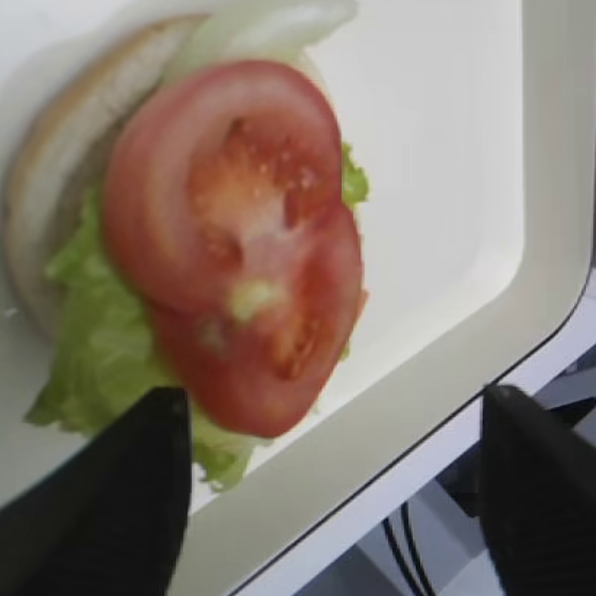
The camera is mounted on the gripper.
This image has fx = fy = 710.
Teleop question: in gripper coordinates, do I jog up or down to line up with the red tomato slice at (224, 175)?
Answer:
up
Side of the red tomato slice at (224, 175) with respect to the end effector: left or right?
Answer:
left
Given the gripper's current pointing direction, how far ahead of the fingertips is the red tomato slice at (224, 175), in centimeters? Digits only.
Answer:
3.8
